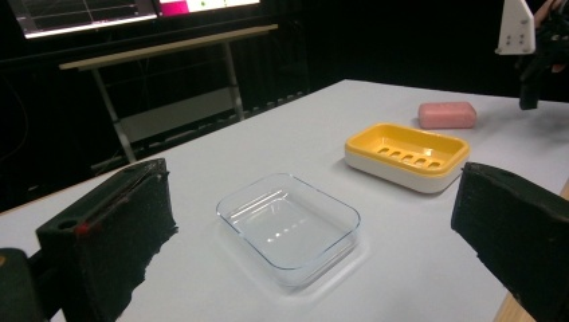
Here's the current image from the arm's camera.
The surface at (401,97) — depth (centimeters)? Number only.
62
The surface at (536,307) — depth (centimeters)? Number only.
7
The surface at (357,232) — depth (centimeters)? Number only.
27
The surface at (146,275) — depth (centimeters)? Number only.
26
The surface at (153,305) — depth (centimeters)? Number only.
23
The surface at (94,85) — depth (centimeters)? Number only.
158
